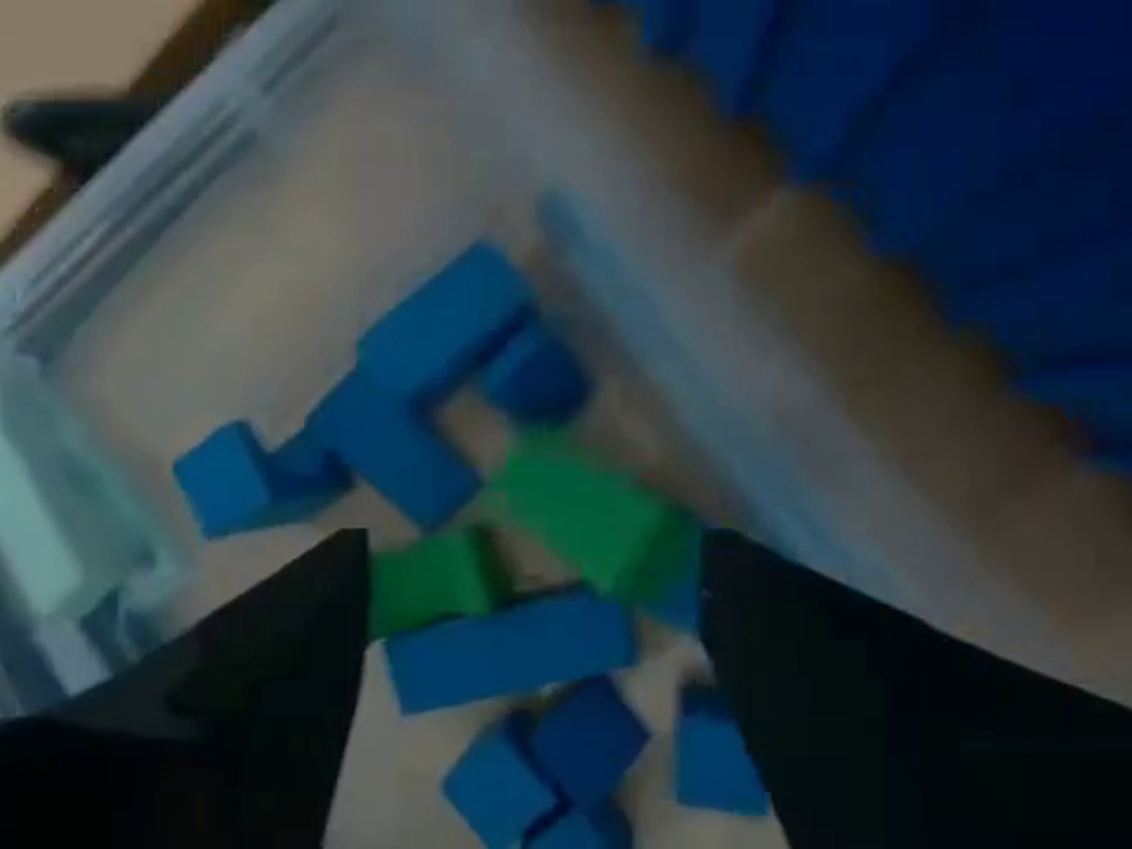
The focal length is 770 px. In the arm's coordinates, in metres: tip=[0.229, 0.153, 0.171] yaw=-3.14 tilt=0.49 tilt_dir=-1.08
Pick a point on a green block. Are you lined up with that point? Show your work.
Green block: at (607, 527)
Spot straight below the gripper: (614, 525)
Offset right in the image ≈ -0.002 m
Offset up in the image ≈ -0.001 m
Image right, in the arm's axes = (cos(yaw), sin(yaw)) = (cos(-3.14), sin(-3.14)) = (-1.000, -0.002)
Image up, in the arm's axes = (-sin(yaw), cos(yaw)) = (0.002, -1.000)
Move = offset right × image right + offset up × image up = -0.002 × (-1.000, -0.002) + (-0.001) × (0.002, -1.000) = (0.002, 0.001) m
Target = tip + move = (0.229, 0.153) + (0.002, 0.001) = (0.231, 0.154) m
Distance to move = √(0.002² + 0.001²) = 0.002 m
Lined up (within 0.02 m)? 0.002 < 0.02, so yes
